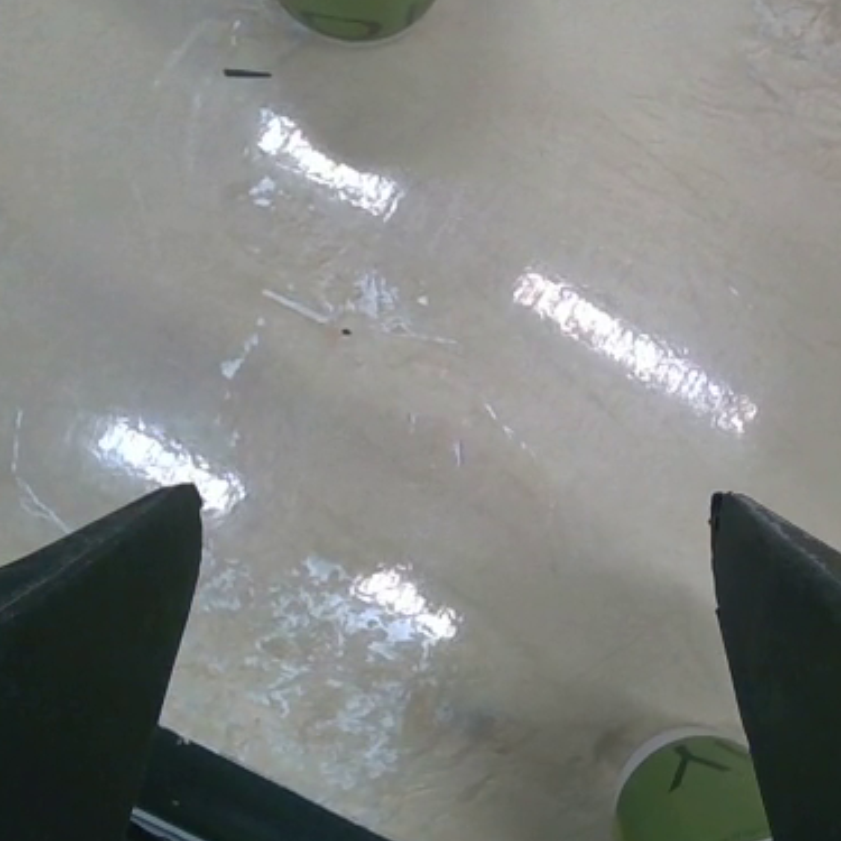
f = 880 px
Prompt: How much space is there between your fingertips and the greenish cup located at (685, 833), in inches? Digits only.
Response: 7.1

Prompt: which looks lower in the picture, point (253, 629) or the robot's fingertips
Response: point (253, 629)

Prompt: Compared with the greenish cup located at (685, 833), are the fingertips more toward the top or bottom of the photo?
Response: top

